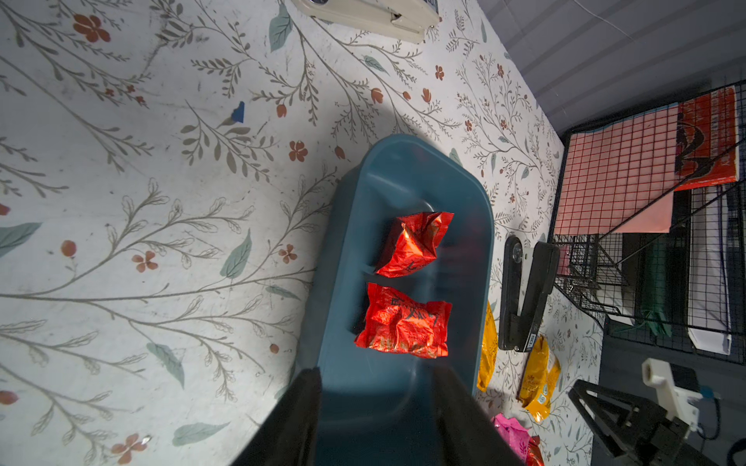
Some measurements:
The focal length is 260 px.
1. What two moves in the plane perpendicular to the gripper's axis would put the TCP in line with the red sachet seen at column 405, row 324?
Right: 0.030 m, down: 0.085 m
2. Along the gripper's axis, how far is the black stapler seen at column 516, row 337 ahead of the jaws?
0.206 m
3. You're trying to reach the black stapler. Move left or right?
Right
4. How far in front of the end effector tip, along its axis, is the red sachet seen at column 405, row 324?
0.111 m
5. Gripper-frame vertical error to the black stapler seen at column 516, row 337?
Down: 0.204 m
